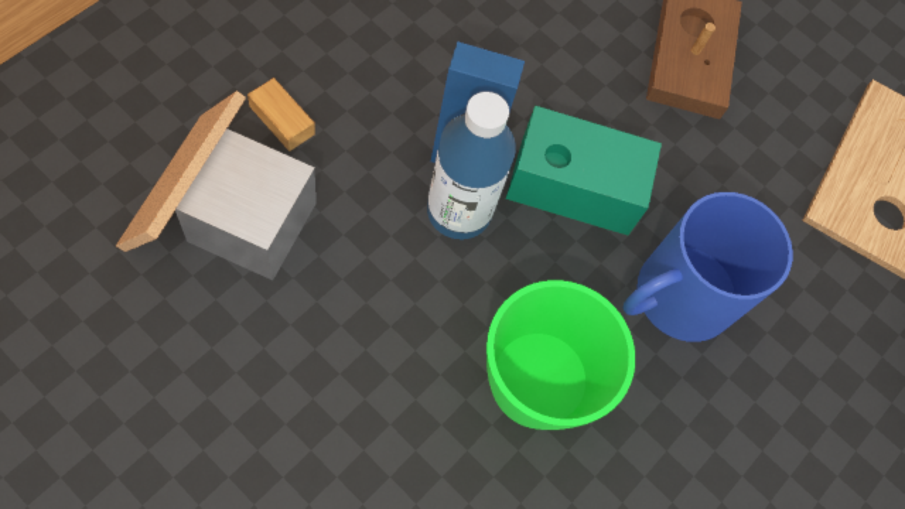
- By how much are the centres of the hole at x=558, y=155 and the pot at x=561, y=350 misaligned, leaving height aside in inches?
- 7.0 inches
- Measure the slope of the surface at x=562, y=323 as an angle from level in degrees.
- 78 degrees
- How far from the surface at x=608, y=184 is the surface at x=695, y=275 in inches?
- 4.7 inches
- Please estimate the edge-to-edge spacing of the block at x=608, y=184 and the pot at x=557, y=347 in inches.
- 3.9 inches
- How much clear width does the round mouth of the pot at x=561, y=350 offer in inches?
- 4.0 inches
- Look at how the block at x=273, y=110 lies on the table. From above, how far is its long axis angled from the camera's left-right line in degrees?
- 49 degrees
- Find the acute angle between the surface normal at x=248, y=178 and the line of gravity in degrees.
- 0 degrees
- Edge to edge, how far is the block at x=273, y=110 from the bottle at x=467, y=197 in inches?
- 4.6 inches
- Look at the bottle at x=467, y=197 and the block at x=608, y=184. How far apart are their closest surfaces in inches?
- 0.5 inches
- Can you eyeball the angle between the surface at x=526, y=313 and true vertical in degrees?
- 10 degrees
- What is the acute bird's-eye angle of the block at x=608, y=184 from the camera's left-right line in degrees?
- 15 degrees
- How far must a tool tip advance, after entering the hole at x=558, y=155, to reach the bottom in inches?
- 0.6 inches
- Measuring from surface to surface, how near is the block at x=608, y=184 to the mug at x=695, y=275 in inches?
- 1.0 inches
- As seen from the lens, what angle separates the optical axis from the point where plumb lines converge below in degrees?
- 24 degrees
